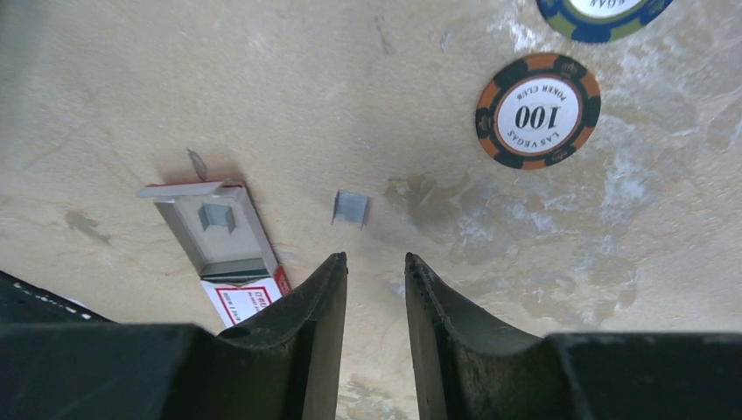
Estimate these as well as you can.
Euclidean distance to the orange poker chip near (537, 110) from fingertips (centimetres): 8.5
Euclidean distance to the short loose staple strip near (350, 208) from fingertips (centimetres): 3.3
